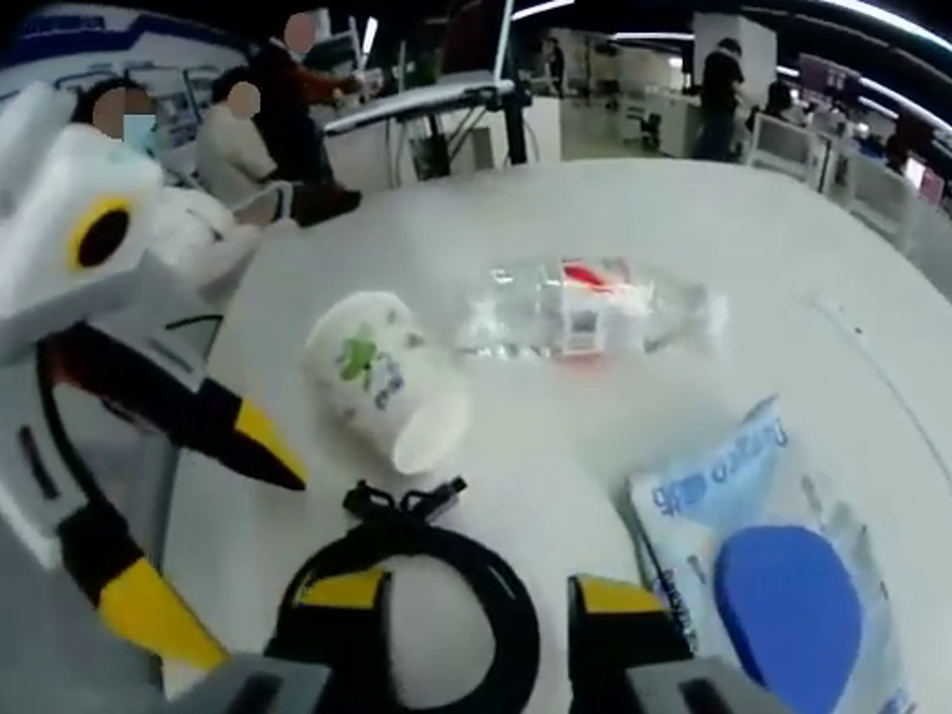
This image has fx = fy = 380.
Does the small white cup at (377, 372) measure less than 10 cm from side to side? yes
How far back from the lens is the small white cup at (377, 372)? 16.5 cm
